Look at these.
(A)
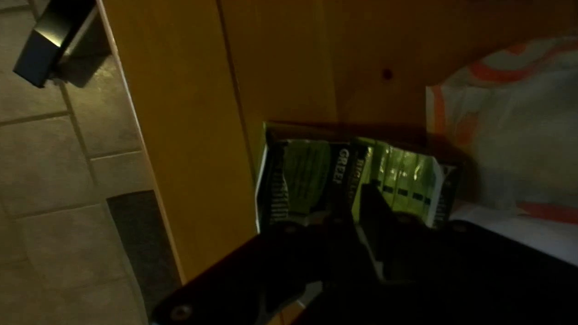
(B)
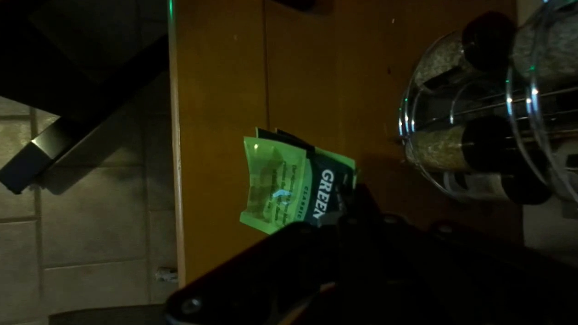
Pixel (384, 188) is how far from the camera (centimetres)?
35.8 cm

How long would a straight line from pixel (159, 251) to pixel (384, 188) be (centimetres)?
99.0 cm

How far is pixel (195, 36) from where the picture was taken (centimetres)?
31.5 cm

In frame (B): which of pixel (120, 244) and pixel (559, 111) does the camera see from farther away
Pixel (120, 244)

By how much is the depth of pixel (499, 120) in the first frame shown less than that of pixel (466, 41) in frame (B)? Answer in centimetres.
6.2 cm

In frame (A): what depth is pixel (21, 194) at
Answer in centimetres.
115.2 cm

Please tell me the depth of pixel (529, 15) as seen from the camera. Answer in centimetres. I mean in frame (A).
28.3 cm

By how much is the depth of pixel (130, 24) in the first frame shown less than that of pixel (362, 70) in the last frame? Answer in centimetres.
10.3 cm

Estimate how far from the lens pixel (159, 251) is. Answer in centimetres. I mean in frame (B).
114.2 cm

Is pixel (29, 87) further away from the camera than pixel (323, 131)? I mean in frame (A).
Yes

